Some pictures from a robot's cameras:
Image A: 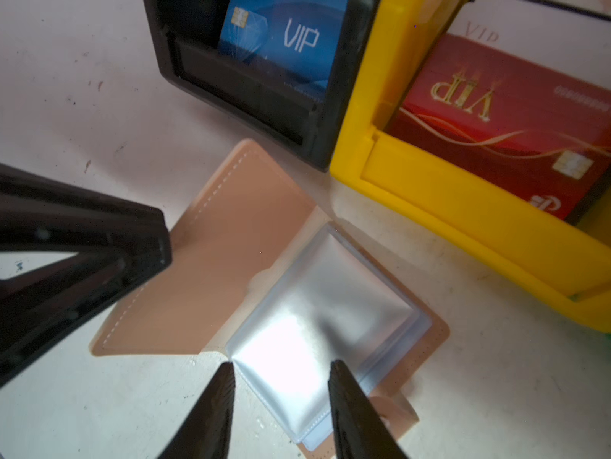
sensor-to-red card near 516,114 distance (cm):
12
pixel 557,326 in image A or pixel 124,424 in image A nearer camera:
pixel 557,326 in image A
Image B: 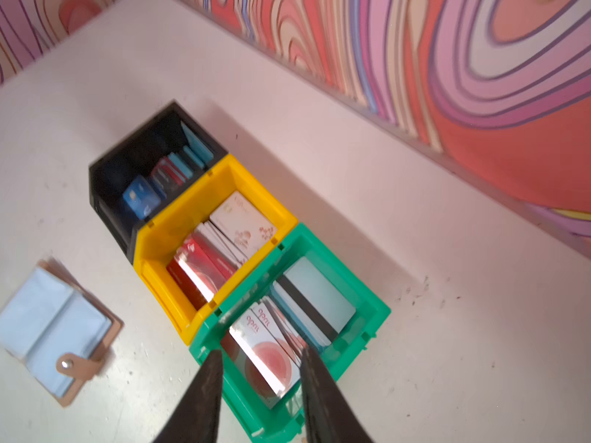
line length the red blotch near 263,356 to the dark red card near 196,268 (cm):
13
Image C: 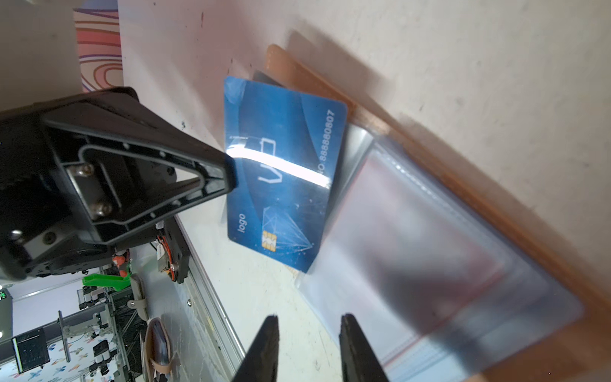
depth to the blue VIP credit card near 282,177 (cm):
12
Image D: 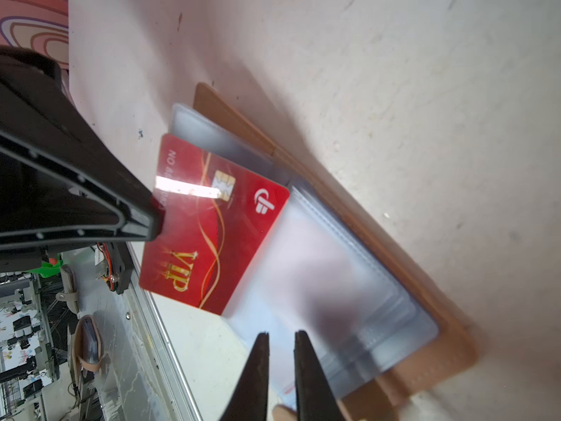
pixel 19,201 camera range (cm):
10
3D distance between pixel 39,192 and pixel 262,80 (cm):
12
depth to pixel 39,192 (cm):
11
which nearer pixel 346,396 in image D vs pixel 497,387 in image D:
pixel 497,387 in image D
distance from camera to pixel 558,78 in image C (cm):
6
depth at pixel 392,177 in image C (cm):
9
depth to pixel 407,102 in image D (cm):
8
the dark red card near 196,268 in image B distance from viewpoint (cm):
31
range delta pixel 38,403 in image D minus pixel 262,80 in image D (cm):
59
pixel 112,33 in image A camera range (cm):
20
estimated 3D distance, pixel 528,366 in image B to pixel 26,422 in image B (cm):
59
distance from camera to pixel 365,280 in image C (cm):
11
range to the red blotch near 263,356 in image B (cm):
28
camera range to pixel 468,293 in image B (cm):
34
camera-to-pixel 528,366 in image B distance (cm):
32
